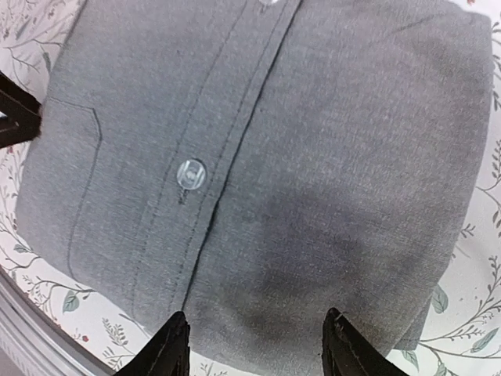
The lateral and vertical move bringing the gripper in line with the grey cloth @ x=333, y=117 is one inch to the right and three inches up.
The camera is separated from the grey cloth @ x=333, y=117 by four inches.
